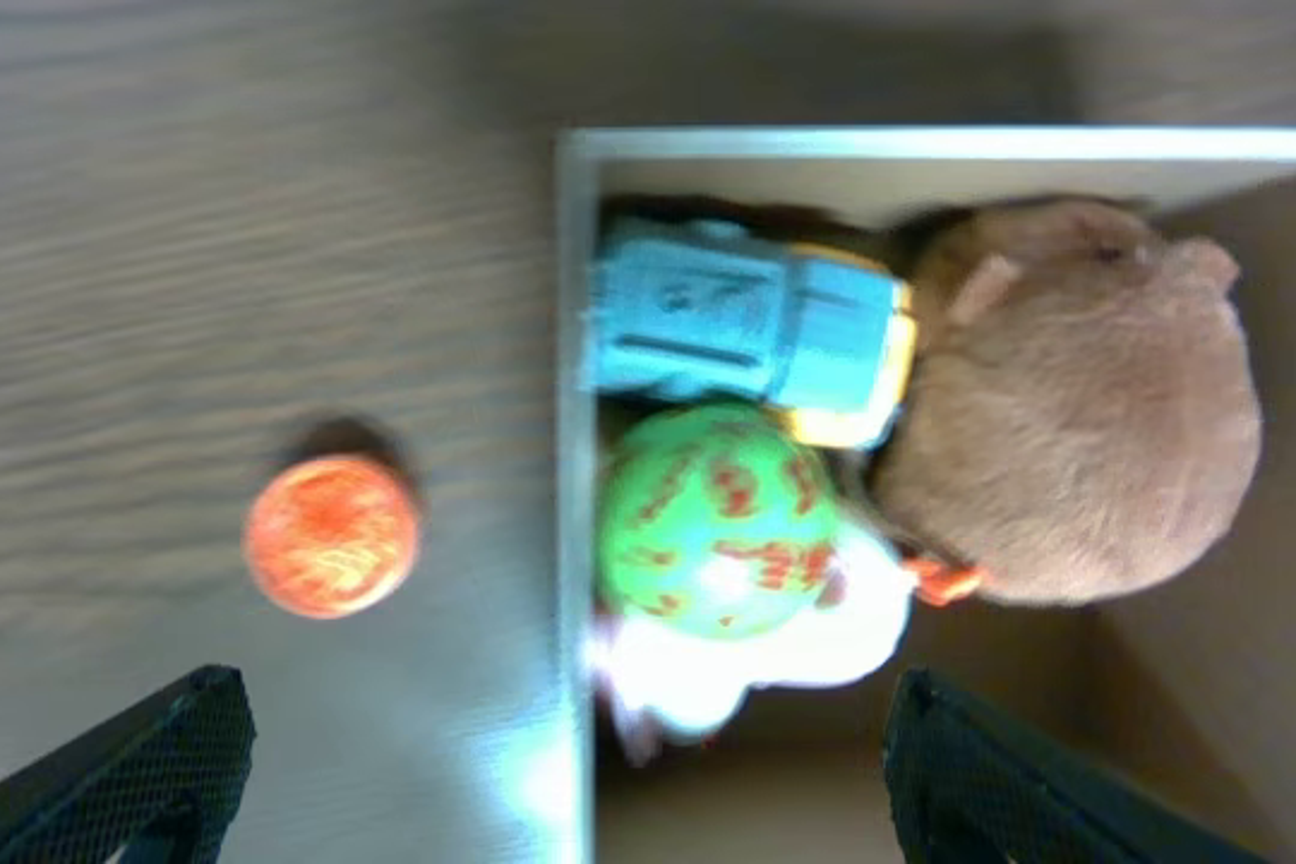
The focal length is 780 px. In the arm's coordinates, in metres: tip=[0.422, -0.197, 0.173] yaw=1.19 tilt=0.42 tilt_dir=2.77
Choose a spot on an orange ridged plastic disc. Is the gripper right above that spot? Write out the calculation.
Orange ridged plastic disc: at (332, 531)
Spot straight below the gripper: (551, 506)
Gap right in the image ~ -0.072 m
Gap up in the image ~ -0.006 m
Image right, in the arm's axes = (cos(yaw), sin(yaw)) = (cos(1.19), sin(1.19)) = (0.372, 0.928)
Image up, in the arm's axes = (-sin(yaw), cos(yaw)) = (-0.928, 0.372)
Move = gap right * image right + gap up * image up = -0.072 * (0.372, 0.928) + (-0.006) * (-0.928, 0.372) = (-0.021, -0.069) m
New position = tip + move = (0.422, -0.197) + (-0.021, -0.069) = (0.401, -0.266) m
Length of the move = sqrt((-0.021)**2 + (-0.069)**2) = 0.072 m
Lined up (within 0.02 m)? 0.072 >= 0.02, so no
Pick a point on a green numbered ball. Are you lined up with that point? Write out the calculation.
Green numbered ball: at (721, 517)
Spot straight below the gripper: (551, 506)
Gap right in the image ~ 0.041 m
Gap up in the image ~ 0.010 m
Image right, in the arm's axes = (cos(yaw), sin(yaw)) = (cos(1.19), sin(1.19)) = (0.372, 0.928)
Image up, in the arm's axes = (-sin(yaw), cos(yaw)) = (-0.928, 0.372)
Move = gap right * image right + gap up * image up = 0.041 * (0.372, 0.928) + 0.010 * (-0.928, 0.372) = (0.006, 0.042) m
New position = tip + move = (0.422, -0.197) + (0.006, 0.042) = (0.428, -0.155) m
Length of the move = sqrt(0.006**2 + 0.042**2) = 0.042 m
Lined up (within 0.02 m)? 0.042 >= 0.02, so no
